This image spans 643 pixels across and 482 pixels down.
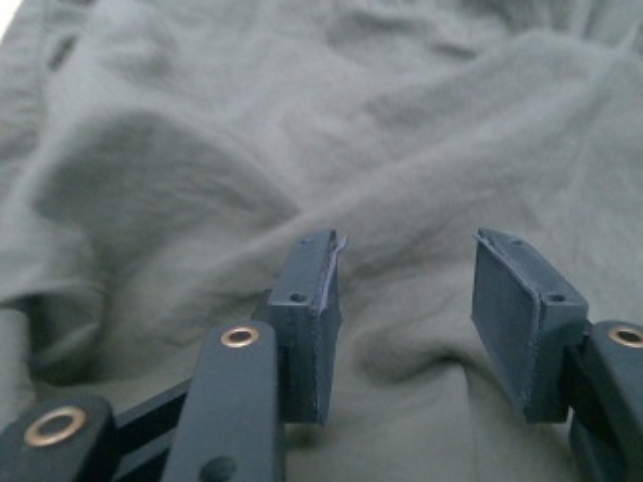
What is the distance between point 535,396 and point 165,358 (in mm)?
118

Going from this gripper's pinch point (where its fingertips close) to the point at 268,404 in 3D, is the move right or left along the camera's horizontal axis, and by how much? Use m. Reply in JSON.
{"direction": "left", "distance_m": 0.027}

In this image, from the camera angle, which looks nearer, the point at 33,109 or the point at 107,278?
the point at 107,278

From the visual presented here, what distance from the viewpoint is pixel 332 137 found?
206mm

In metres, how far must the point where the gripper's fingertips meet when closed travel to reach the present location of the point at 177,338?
0.084

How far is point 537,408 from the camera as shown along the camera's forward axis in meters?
0.075

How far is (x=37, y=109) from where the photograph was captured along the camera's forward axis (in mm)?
205

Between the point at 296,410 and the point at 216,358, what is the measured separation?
0.021m

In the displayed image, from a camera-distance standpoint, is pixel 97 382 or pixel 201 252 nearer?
pixel 97 382

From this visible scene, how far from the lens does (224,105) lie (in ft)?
0.737

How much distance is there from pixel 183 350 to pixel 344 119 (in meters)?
0.127

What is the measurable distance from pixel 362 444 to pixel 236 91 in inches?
7.09

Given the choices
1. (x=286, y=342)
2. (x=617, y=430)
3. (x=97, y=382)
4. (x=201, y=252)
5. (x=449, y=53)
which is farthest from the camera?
(x=449, y=53)

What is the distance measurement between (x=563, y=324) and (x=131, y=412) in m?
0.069

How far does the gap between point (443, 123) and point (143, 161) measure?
5.27 inches

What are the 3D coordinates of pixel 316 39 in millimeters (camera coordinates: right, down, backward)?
(-3, -119, -256)

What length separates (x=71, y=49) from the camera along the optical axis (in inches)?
8.62

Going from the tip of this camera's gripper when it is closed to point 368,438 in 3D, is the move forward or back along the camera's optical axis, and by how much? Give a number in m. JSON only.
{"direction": "forward", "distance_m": 0.024}

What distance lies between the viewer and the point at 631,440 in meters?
0.050

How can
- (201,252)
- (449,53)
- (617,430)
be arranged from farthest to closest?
(449,53) > (201,252) > (617,430)

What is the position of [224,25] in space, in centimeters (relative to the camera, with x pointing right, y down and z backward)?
(-5.6, -12.5, -25.7)

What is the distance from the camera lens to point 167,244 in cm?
16.5

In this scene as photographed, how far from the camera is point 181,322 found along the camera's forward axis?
6.11 inches

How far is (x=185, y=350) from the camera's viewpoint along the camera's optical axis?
0.152 m

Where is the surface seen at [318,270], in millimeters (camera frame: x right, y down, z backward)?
(0, 6, -86)

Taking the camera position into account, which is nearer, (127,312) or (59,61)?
(127,312)

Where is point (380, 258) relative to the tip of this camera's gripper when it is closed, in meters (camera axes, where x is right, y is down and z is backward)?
(0.003, -0.001, -0.060)
